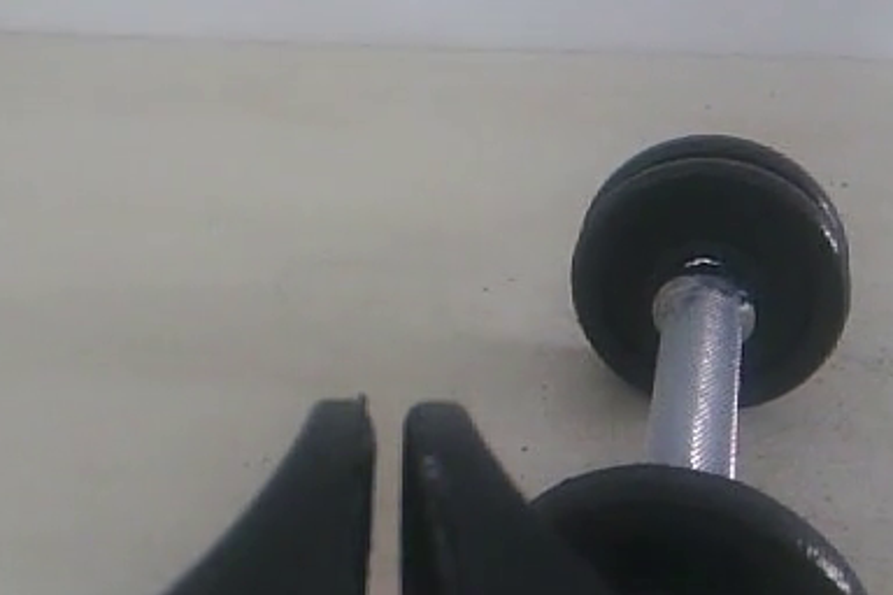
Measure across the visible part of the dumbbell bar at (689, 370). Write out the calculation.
Actual size ≈ 2.5 cm
Opposite edges: (656, 366), (741, 378)
Size in the image = √((741 − 656)² + (378 − 366)²) = 86 px
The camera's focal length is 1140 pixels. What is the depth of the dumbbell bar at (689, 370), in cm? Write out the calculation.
Depth = focal length × actual size / size in the image = 1140 × 2.5 / 86 = 33.1 cm
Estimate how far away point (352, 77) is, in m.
0.64
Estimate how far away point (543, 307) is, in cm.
45.6
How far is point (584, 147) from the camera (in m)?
0.57
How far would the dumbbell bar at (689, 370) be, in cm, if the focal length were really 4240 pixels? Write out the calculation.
Depth = focal length × actual size / size in the image = 4240 × 2.5 / 86 = 123.3 cm
